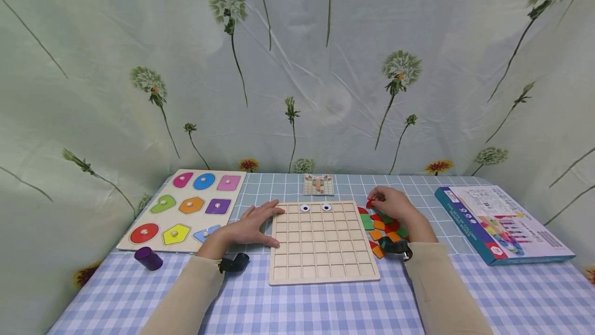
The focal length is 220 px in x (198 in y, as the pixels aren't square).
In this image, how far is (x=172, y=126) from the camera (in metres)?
0.621

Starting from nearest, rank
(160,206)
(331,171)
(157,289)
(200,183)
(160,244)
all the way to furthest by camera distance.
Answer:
(157,289)
(160,244)
(160,206)
(200,183)
(331,171)

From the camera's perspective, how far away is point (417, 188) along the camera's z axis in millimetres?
648

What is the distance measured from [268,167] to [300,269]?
390mm

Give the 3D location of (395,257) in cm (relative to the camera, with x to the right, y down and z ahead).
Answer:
(20.8, 21.8, 47.6)

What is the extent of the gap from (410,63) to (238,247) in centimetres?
60.2

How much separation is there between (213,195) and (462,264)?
0.629 m

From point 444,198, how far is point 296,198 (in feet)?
1.305

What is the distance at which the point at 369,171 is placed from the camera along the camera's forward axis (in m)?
0.710

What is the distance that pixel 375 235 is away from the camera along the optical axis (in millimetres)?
517

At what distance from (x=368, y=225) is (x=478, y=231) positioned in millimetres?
240

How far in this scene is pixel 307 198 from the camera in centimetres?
61.2

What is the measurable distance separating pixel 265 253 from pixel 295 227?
0.096 meters

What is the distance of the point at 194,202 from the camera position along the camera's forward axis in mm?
590

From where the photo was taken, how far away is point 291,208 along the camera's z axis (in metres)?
0.572

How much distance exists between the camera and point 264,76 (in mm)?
529

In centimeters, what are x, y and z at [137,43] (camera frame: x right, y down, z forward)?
(-35.4, -29.8, 47.1)

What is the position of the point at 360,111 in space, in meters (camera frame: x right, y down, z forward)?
(0.161, -0.166, 0.587)

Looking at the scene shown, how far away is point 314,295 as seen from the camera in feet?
1.370

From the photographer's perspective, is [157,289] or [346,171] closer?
[157,289]

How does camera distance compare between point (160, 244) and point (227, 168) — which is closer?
point (160, 244)

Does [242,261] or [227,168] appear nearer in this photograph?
[242,261]

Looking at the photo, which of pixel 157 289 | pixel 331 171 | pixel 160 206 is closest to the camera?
pixel 157 289
